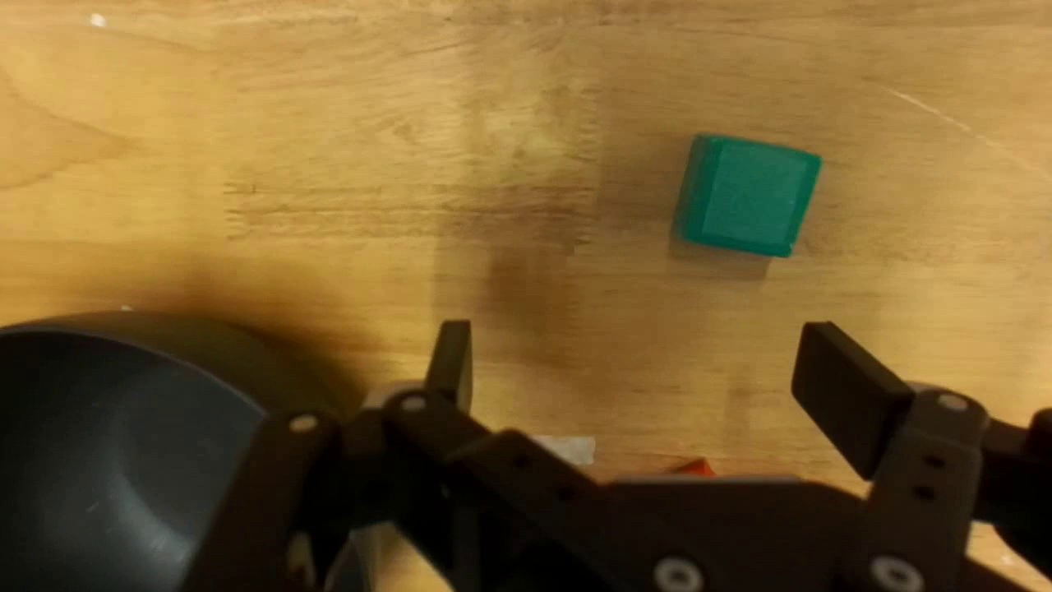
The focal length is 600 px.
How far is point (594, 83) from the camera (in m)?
0.210
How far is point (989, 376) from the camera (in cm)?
22.3
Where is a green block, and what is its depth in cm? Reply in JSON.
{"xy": [752, 196], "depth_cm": 19.1}
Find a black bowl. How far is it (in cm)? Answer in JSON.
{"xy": [123, 445], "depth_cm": 26.2}
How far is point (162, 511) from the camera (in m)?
0.270
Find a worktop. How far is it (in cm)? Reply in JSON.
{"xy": [353, 189], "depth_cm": 22.7}
